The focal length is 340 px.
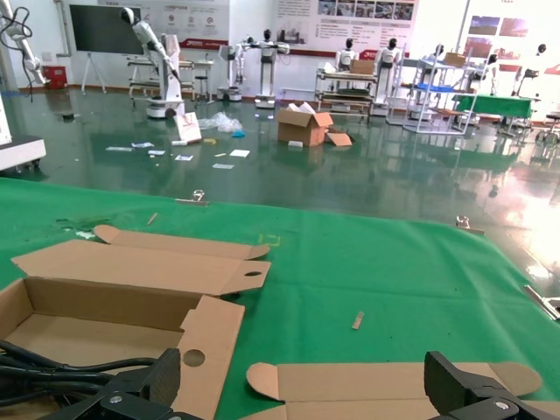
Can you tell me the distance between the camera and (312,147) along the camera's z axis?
394.3cm

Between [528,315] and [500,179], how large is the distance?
3.388 m

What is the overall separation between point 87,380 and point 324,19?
5.789 meters

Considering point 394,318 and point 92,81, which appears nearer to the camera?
point 394,318

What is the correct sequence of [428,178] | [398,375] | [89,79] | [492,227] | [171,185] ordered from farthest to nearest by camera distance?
[89,79], [428,178], [171,185], [492,227], [398,375]

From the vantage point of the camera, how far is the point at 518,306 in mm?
487

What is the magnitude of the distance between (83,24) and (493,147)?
6.154 meters

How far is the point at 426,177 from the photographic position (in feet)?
10.666

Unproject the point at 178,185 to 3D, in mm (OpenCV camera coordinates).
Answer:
(-841, -214, 2778)

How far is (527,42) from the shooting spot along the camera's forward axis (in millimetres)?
4716

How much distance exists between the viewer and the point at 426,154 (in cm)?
390.1

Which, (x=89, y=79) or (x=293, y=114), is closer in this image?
(x=293, y=114)

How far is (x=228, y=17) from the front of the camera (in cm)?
512.1

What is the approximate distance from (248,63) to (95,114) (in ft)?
7.932

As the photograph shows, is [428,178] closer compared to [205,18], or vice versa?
[428,178]

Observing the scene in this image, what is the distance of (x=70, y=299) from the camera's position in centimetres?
40.7

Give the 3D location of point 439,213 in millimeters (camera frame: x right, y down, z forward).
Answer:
(1184, 6, 2563)

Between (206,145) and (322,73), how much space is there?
2301 millimetres

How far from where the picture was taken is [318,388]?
34.5cm

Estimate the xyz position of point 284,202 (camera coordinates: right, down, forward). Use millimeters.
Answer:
(22, -74, 2624)

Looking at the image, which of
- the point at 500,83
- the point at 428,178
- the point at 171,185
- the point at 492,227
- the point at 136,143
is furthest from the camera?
the point at 500,83

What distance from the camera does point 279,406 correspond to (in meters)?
0.321

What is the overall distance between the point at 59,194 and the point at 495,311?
33.09 inches
